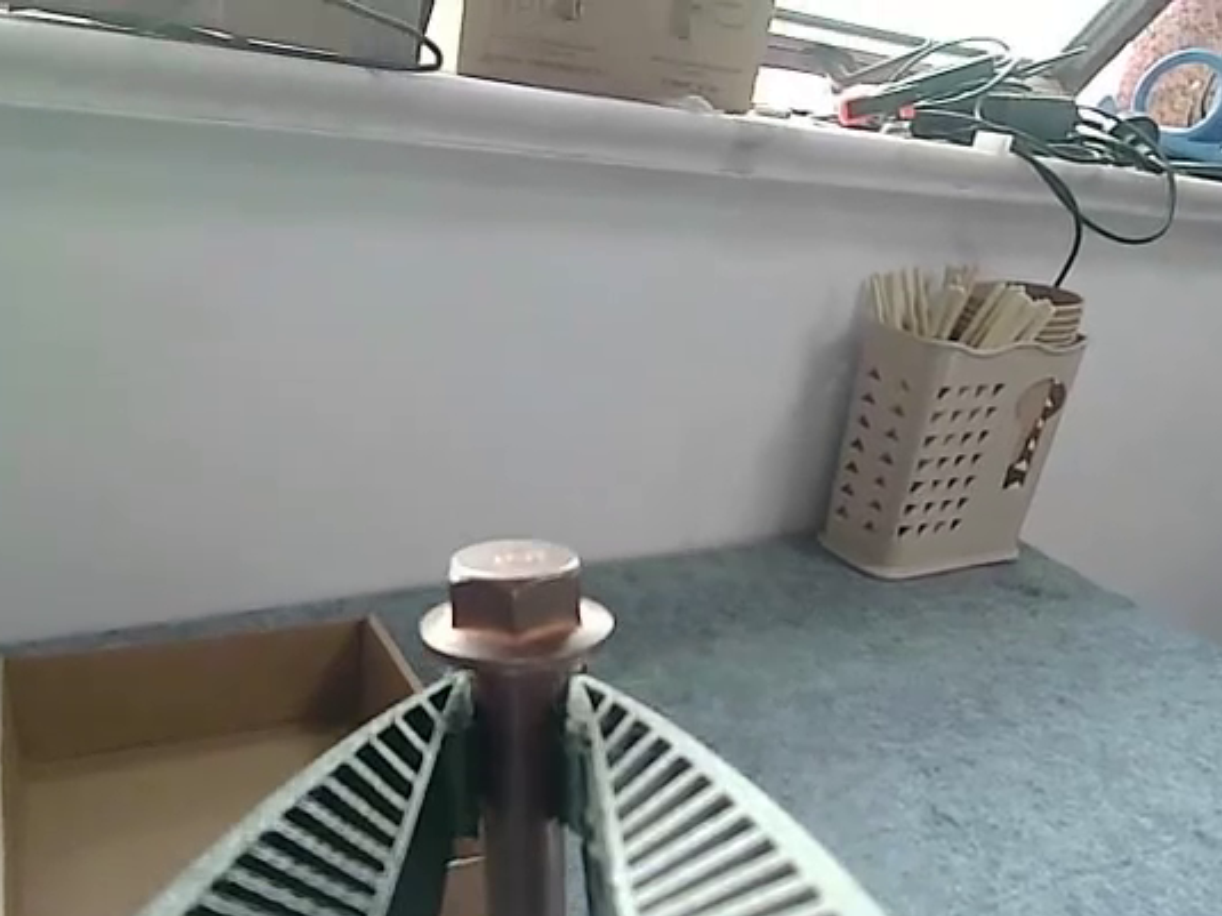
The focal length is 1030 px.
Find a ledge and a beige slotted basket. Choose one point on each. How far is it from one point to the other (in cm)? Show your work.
Ledge: at (261, 103), depth ≈ 42.4 cm
Beige slotted basket: at (949, 421), depth ≈ 63.4 cm
Gap across the image ≈ 38.1 cm
Depth gap = 63.4 - 42.4 = 21.0 cm
Total distance = sqrt(gap across the image^2 + depth gap^2) = sqrt(38.1^2 + 21.0^2) = 43.5 cm
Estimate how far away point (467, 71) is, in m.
0.515
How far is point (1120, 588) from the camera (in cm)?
92.1
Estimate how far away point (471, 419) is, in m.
0.555
